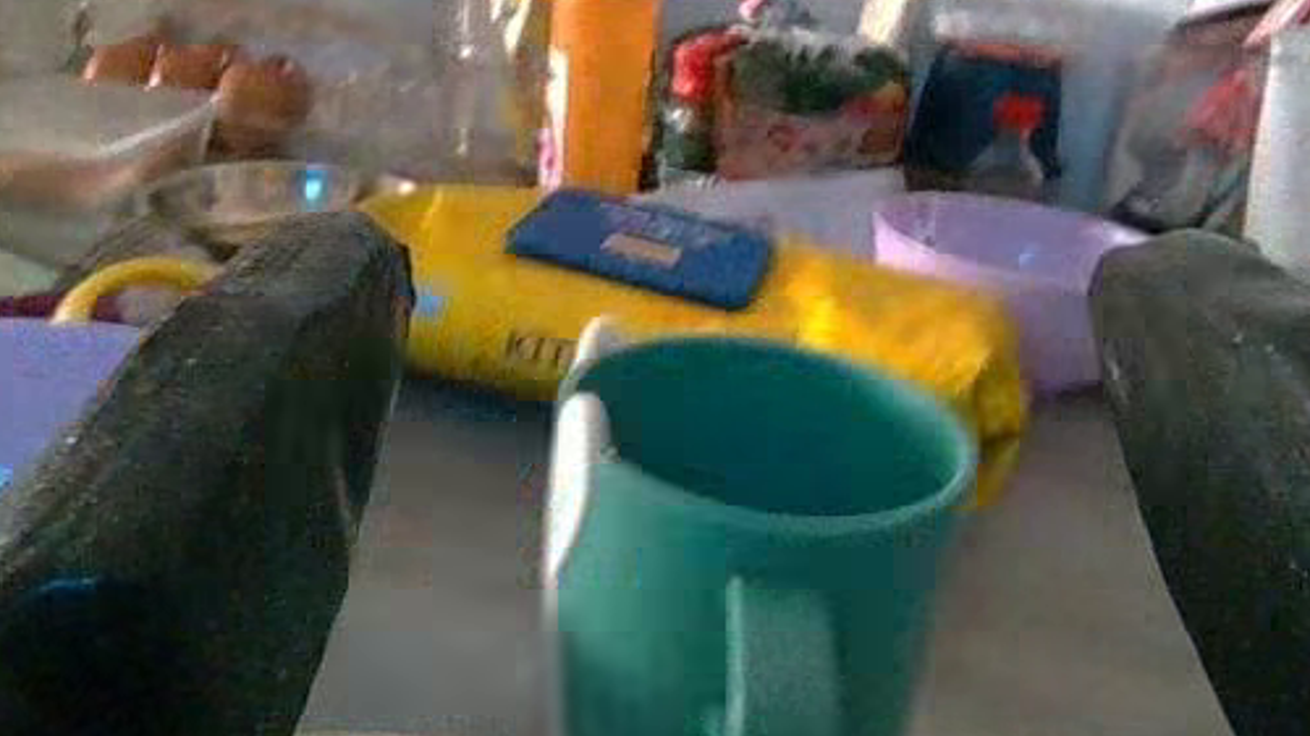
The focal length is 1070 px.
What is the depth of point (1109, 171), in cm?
55.7
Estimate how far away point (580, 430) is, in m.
0.192
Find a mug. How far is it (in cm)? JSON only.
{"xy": [740, 635], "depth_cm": 16.9}
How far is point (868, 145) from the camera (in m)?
0.540
